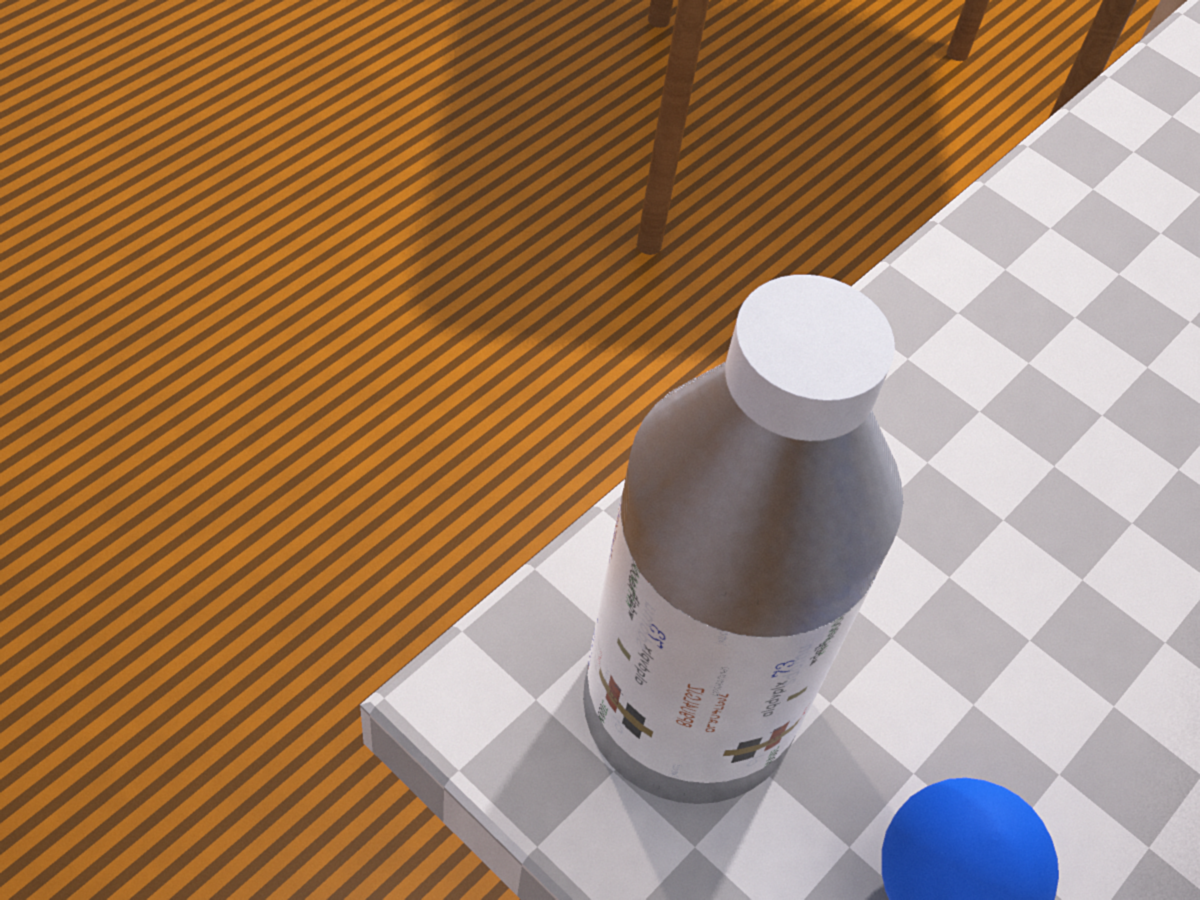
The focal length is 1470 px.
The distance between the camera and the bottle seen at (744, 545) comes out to 294 mm.
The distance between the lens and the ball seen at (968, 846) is 347 mm.
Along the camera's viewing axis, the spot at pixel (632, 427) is 1480 mm out.
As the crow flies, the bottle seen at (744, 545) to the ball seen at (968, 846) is 108 mm.
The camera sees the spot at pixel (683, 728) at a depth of 354 mm.
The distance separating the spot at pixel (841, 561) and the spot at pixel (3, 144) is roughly 1535 mm.
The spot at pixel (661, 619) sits 322 mm from the camera.
